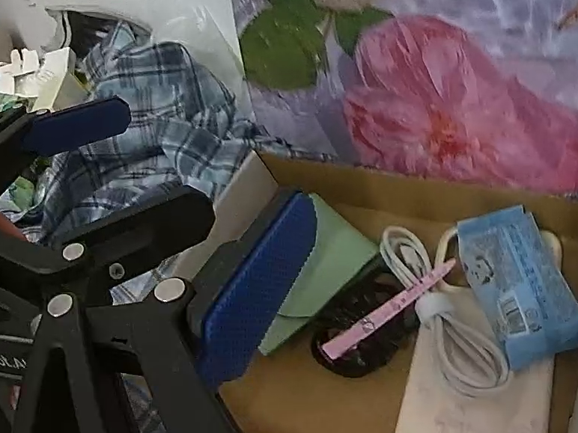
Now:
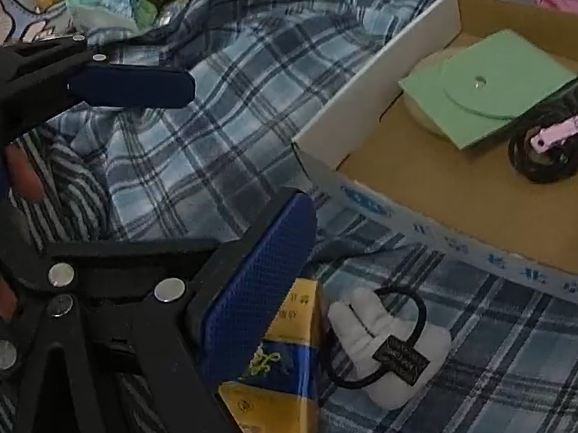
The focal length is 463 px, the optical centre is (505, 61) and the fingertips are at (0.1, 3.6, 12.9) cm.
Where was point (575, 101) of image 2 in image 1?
[383, 277]
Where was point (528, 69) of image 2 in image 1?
[327, 251]
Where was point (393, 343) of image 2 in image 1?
out of view
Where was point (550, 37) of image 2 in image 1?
[355, 196]
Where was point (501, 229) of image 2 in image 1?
[319, 430]
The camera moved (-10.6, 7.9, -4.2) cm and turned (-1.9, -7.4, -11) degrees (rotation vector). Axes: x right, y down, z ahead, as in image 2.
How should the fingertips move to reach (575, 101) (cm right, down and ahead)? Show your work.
Same point in image 1: (383, 277)
Lens distortion: too large to triangulate
Depth by eye ≈ 26.9 cm
Right of the camera = (x - centre x) · depth / focal length = (575 - 505) · 26.9 / 463 = 4.1 cm
Down from the camera = (y - centre y) · depth / focal length = (101 - 61) · 26.9 / 463 = 2.3 cm
From the fingertips = (right, down, depth) - fingertips = (4.1, 2.3, 26.9) - (0.1, 3.6, 12.9) = (4.0, -1.3, 14.0) cm
Would closing now pinch that exact spot? no
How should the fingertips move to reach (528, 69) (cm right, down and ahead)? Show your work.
Same point in image 1: (327, 251)
Lens distortion: too large to triangulate
Depth by eye ≈ 29.6 cm
Right of the camera = (x - centre x) · depth / focal length = (528 - 505) · 29.6 / 463 = 1.5 cm
Down from the camera = (y - centre y) · depth / focal length = (69 - 61) · 29.6 / 463 = 0.5 cm
From the fingertips = (right, down, depth) - fingertips = (1.5, 0.5, 29.6) - (0.1, 3.6, 12.9) = (1.4, -3.1, 16.7) cm
Would closing now pinch that exact spot? no
